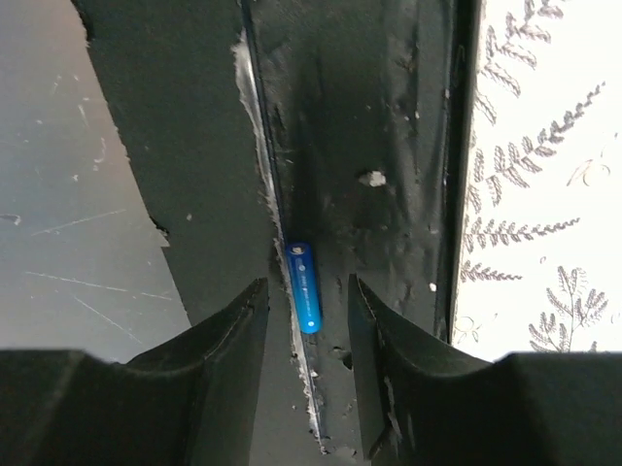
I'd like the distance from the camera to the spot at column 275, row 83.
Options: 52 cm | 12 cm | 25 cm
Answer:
12 cm
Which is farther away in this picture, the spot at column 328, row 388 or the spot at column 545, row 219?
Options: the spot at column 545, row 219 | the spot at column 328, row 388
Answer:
the spot at column 328, row 388
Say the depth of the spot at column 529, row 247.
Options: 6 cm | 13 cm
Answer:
13 cm
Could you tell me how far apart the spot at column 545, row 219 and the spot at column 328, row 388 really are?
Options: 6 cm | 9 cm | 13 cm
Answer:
13 cm
